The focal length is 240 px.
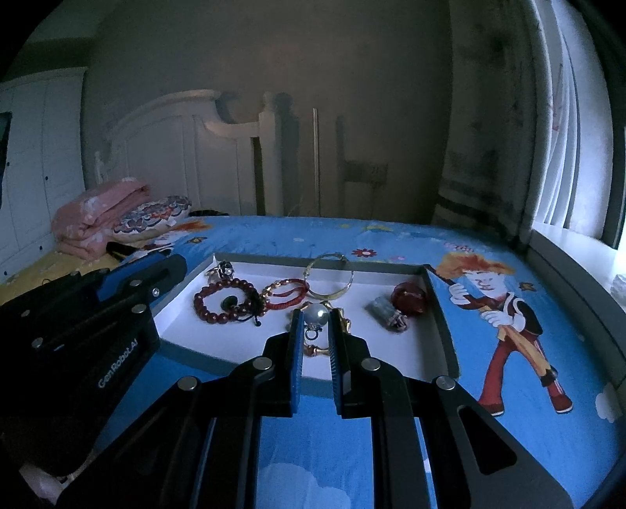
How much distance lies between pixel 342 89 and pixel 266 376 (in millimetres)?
1020

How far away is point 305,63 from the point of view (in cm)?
75.9

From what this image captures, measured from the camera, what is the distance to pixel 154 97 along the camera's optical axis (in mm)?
910

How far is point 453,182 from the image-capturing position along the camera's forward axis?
2.006ft

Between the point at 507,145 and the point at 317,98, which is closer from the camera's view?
the point at 507,145

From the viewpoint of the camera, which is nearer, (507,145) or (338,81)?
(507,145)

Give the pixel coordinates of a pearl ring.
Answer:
(316, 315)

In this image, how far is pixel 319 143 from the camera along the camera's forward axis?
2.969 feet

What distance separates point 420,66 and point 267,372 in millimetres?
1085

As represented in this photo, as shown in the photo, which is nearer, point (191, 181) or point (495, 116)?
point (495, 116)

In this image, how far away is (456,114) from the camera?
55.1 cm

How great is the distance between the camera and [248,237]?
0.464 meters

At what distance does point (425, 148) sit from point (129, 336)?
40.10 inches

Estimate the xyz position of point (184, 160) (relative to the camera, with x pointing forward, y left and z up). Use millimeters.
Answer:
(1013, 656, 494)

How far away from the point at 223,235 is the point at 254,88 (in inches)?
31.17

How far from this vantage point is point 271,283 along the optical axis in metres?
0.311

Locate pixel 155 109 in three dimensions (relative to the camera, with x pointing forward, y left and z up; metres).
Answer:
(0.895, 0.857, 0.797)

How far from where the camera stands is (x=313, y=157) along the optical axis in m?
0.935
